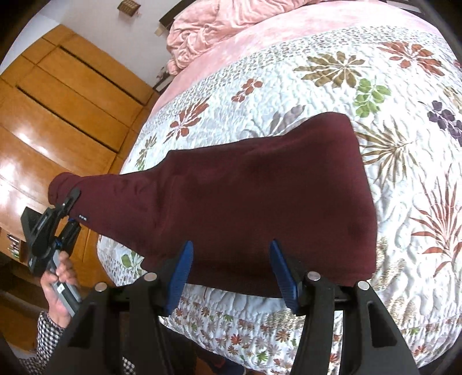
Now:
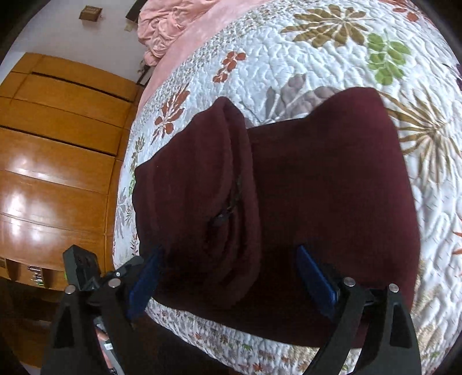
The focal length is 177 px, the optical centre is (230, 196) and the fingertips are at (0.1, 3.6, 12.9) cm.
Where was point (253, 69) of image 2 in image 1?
[266, 96]
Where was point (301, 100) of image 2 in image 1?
[298, 124]
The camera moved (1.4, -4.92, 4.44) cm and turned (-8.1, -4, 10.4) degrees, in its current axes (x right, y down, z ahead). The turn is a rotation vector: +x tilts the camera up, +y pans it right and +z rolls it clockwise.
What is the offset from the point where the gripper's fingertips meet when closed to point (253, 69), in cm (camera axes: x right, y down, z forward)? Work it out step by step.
In image 1: (266, 96)
Lens distortion: too large to triangulate
Depth ~ 20.3 cm
Right of the camera ~ 3.2 cm
Down from the camera ~ -18.0 cm
From the fingertips = (right, down, depth) - fingertips = (3.2, -18.0, 20.3) - (0.1, 3.6, 12.9) = (3.1, -21.6, 7.4) cm
Between the fingers? no
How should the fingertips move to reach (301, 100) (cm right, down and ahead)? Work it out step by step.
In image 1: (298, 124)
Lens distortion: large, but it has little effect on this depth
With the camera's turn undone = (298, 124) rotated by (8.1, 4, -10.4) degrees = (300, 76)
Shift in y = 76 - 100 = -24 px
Pixels from centre = 76 - 196 = -120 px
Depth = (focal length * move down - pixels from centre * move ahead) / shift = (177 * (-4.92) - (-120) * 4.44) / (-24) = (-870.84 - (-532.8)) / (-24) = -338.04 / (-24) = 14.1 cm
Right of the camera ~ 6.8 cm
Down from the camera ~ -9.1 cm
From the fingertips = (right, down, depth) - fingertips = (6.8, -9.1, 14.1) - (0.1, 3.6, 12.9) = (6.7, -12.7, 1.2) cm
Between the fingers? no
